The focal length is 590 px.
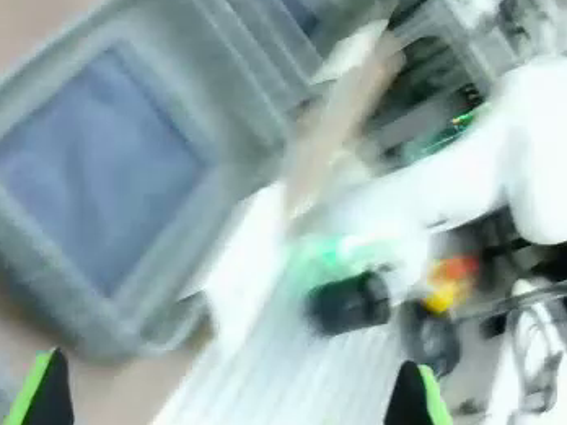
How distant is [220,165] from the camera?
0.598 meters

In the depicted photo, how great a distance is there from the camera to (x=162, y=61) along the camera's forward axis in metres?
0.555

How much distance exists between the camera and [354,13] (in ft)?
2.733

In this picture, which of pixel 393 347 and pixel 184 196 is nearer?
pixel 184 196

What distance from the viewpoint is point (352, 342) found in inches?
36.06

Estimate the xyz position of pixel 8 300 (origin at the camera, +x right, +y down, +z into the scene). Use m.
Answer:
(-0.209, 0.068, 0.415)

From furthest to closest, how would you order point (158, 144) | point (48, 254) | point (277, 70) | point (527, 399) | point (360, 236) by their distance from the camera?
1. point (527, 399)
2. point (360, 236)
3. point (277, 70)
4. point (158, 144)
5. point (48, 254)

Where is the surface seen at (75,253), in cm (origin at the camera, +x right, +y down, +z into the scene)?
(-16.9, 3.3, 46.1)

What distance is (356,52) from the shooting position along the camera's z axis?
0.715 m

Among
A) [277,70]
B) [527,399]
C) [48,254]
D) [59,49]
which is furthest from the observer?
[527,399]

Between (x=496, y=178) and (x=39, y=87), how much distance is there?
58.8 centimetres

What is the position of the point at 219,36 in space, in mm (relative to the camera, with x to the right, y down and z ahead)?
(-56, -163, 529)

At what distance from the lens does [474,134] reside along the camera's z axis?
828 mm

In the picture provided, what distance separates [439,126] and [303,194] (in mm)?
1679

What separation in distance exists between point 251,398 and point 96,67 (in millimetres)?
457

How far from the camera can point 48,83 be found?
469 mm

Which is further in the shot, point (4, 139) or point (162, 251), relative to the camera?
point (162, 251)

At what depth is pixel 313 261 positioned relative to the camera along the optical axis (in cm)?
90.0

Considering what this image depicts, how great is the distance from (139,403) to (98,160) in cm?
21.6

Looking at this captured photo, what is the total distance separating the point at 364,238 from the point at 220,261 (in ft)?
1.555

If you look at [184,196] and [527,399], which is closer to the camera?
[184,196]

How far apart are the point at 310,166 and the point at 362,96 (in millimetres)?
194

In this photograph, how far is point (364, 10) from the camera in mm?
819
